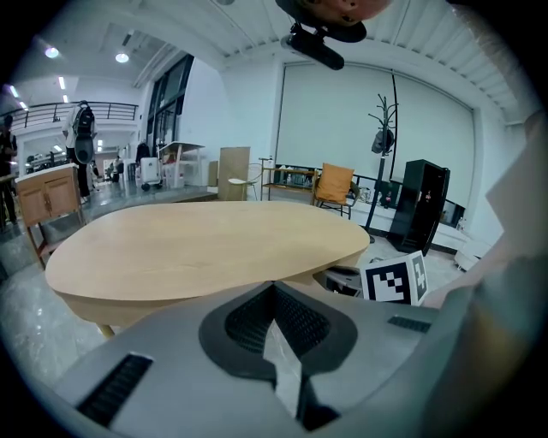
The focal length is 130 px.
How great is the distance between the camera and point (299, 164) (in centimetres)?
187.3

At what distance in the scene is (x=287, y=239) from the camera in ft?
0.997

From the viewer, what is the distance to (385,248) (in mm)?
1242

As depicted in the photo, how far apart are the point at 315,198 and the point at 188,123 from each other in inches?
123.22

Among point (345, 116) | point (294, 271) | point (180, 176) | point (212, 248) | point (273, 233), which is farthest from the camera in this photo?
point (180, 176)

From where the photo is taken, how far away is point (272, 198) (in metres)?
2.025

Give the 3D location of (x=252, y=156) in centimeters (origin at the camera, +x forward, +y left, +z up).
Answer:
(190.2, 32.3, 99.1)

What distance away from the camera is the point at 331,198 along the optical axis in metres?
1.406

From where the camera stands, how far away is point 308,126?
1652 mm

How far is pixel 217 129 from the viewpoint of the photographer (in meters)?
1.992

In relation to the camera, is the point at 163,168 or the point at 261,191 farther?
the point at 163,168

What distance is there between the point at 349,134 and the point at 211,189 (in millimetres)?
2462

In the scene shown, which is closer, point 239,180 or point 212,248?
point 212,248

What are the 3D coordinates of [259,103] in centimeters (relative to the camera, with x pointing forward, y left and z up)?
(160.8, 21.4, 180.6)

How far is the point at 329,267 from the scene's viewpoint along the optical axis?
22.9 centimetres

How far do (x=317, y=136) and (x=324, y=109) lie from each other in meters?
0.454

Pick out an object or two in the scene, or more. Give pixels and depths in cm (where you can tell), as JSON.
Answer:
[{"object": "black cabinet", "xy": [419, 206]}, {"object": "orange chair", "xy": [334, 182], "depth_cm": 142.8}, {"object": "coat stand", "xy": [386, 138]}]

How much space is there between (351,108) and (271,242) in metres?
2.255
